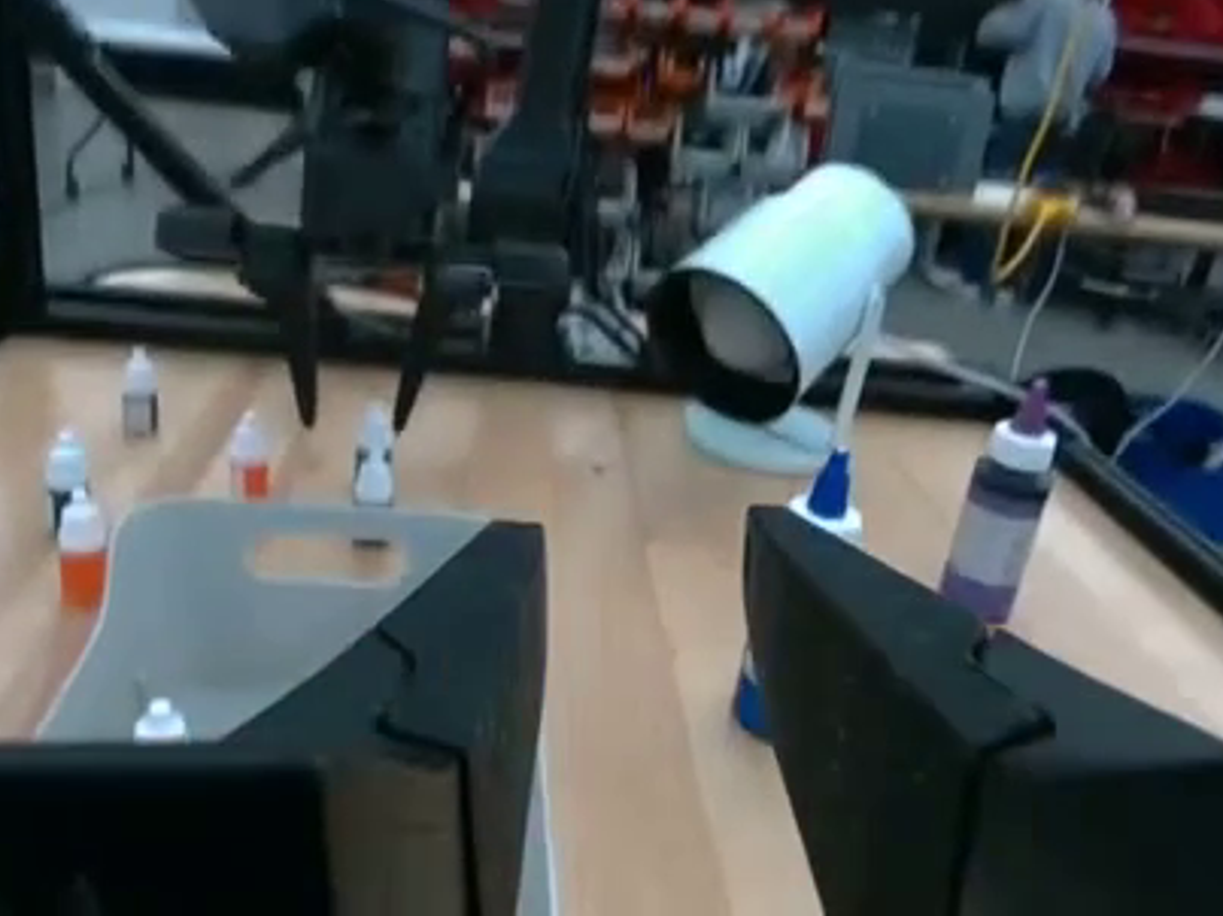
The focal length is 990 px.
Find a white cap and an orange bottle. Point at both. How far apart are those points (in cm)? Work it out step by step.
White cap: pixel (165, 717), depth ≈ 30.5 cm
Orange bottle: pixel (83, 532), depth ≈ 40.1 cm
Difference in the image plane ≈ 8.3 cm
Depth difference = 40.1 - 30.5 = 9.6 cm
Total distance = sqrt(difference in the image plane^2 + depth difference^2) = sqrt(8.3^2 + 9.6^2) = 12.7 cm
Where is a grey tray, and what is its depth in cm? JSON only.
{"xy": [220, 632], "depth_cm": 36.2}
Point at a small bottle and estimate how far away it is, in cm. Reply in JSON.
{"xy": [1009, 492], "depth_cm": 44.8}
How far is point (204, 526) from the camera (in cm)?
34.8
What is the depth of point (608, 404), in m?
0.67
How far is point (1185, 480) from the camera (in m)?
2.26
